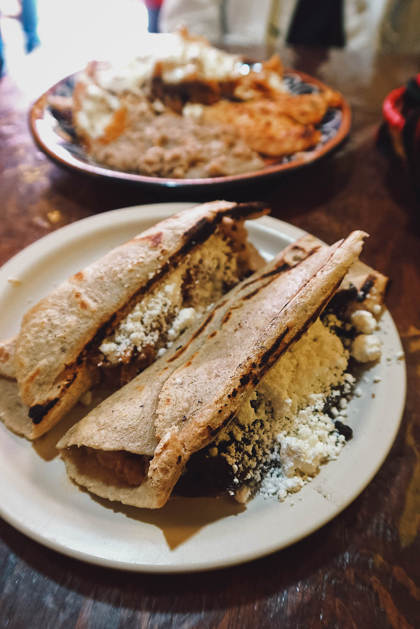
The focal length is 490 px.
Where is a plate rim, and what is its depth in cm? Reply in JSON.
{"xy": [184, 183], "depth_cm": 32.5}
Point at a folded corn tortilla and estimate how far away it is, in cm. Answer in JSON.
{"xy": [203, 377], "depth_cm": 20.5}
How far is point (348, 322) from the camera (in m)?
0.246
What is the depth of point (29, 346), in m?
0.217
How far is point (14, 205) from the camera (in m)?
0.357
